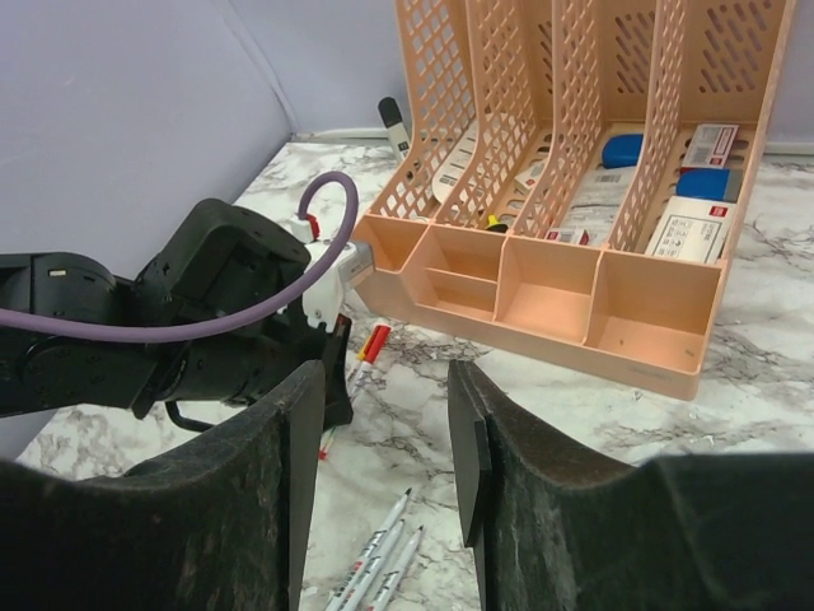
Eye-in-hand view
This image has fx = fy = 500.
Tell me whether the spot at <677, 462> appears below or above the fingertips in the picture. Below
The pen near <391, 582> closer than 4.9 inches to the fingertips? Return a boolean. False
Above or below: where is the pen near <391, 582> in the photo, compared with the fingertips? Below
